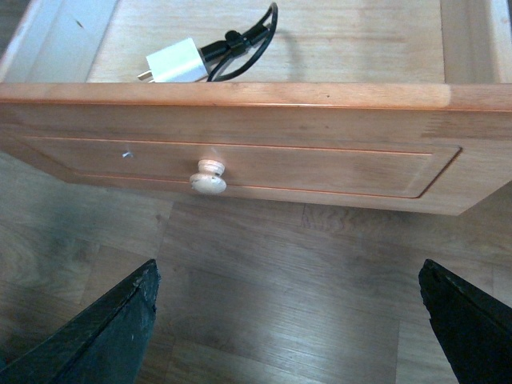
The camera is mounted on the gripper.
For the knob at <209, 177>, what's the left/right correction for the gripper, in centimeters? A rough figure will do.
The left/right displacement of the knob at <209, 177> relative to the tool tip is 4cm to the left.

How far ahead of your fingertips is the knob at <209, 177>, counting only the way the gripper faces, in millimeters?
Measured along the approach axis, the fingertips are short of the knob at <209, 177> by 110mm.

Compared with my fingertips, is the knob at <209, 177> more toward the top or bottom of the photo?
The knob at <209, 177> is closer to the top edge than the fingertips.

